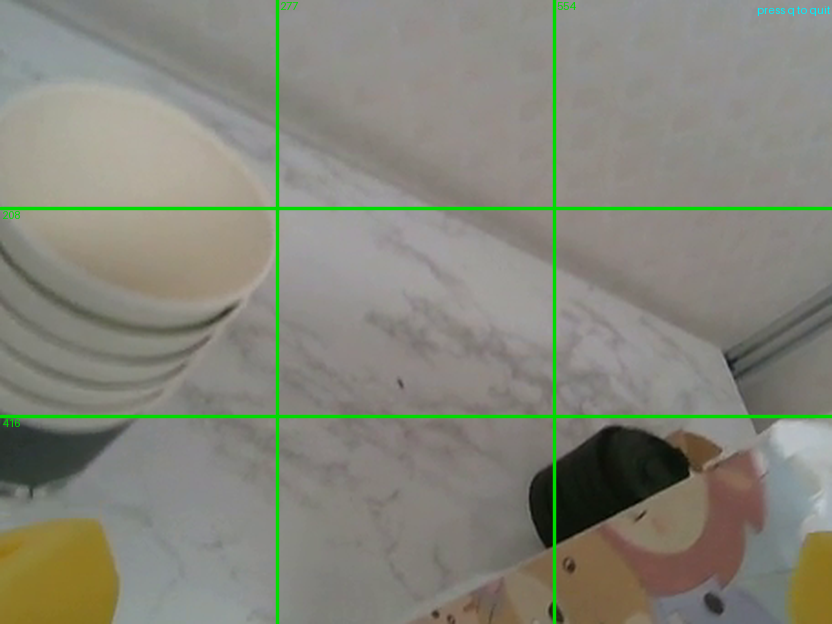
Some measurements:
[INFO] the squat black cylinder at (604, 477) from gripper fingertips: 0.403 meters
